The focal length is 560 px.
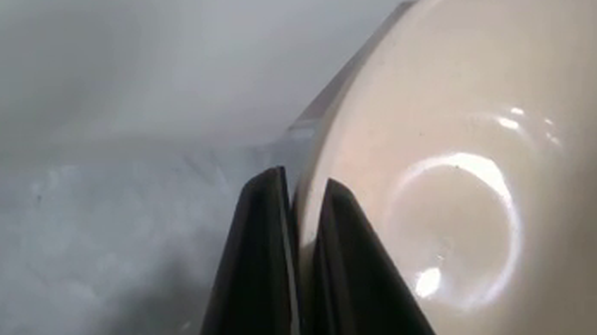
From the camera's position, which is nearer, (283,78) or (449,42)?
(449,42)

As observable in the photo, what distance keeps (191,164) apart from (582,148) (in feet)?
2.08

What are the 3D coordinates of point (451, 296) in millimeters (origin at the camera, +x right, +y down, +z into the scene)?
(48, 41, 177)

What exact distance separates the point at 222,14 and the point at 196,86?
0.12 m

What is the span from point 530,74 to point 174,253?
24.50 inches

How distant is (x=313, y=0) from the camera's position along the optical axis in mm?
369

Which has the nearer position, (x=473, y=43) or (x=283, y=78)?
(x=473, y=43)

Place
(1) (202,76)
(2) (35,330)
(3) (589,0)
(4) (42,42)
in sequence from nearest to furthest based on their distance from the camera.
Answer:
(3) (589,0) → (4) (42,42) → (1) (202,76) → (2) (35,330)

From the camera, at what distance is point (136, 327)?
0.69 m

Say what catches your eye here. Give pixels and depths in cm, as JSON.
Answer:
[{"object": "large bowl", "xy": [566, 212], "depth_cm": 18.2}]

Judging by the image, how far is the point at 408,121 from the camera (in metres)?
0.16

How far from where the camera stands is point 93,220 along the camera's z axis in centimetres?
70.3

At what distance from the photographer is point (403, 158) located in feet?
0.55

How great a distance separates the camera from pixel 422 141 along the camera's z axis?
16.9 cm

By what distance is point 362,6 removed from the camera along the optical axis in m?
0.40

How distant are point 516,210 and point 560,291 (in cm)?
2.9

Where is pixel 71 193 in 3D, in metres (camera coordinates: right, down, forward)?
(-0.295, 0.033, 0.702)

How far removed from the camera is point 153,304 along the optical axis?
703 mm
